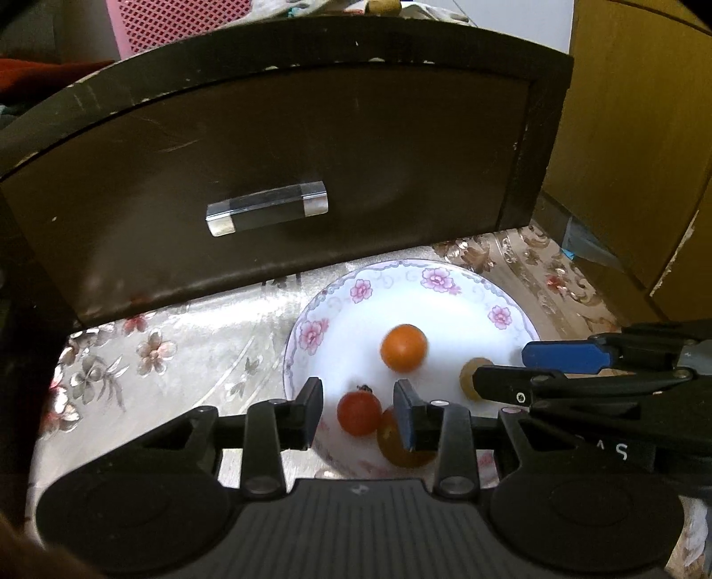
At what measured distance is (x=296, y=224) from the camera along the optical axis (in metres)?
0.258

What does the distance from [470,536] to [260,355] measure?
228mm

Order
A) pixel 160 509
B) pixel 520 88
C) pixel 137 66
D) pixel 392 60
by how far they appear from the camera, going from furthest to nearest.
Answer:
pixel 520 88, pixel 392 60, pixel 137 66, pixel 160 509

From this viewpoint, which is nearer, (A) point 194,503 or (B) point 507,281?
(A) point 194,503

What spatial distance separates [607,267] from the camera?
0.627 meters

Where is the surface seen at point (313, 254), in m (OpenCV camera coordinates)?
(-0.039, -0.048, 0.285)

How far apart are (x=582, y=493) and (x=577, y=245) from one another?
870 millimetres

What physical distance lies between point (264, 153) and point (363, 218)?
10.1 centimetres

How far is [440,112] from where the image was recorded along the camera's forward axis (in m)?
0.214

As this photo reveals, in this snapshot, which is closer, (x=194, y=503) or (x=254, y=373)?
(x=194, y=503)

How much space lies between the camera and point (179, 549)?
3.7cm

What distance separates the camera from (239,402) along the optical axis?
227 mm

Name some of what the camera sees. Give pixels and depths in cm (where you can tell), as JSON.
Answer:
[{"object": "floral plate", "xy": [312, 311], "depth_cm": 24.0}, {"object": "darker orange fruit", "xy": [394, 443]}, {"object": "clear bar handle", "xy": [267, 214]}, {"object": "small red tomato", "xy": [359, 413], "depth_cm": 19.3}]

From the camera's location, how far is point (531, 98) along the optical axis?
0.696 feet

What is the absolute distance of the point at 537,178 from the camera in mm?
282

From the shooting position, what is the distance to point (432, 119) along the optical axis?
0.713 feet

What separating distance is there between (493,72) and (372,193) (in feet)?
0.475

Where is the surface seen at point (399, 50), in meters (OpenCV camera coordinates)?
(0.028, -0.172, 0.169)
